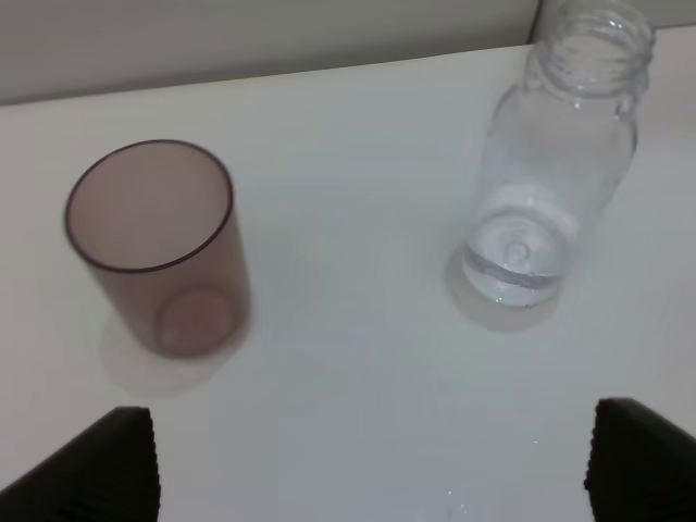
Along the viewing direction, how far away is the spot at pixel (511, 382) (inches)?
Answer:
That's 12 inches.
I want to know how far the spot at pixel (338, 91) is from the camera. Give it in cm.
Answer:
About 45 centimetres.
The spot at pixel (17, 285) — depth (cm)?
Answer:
36 centimetres.
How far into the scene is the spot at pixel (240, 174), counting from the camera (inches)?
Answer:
16 inches.
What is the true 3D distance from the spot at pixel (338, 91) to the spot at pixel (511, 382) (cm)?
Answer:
About 23 centimetres, straight-line.
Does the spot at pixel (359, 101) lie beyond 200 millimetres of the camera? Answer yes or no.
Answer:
Yes.
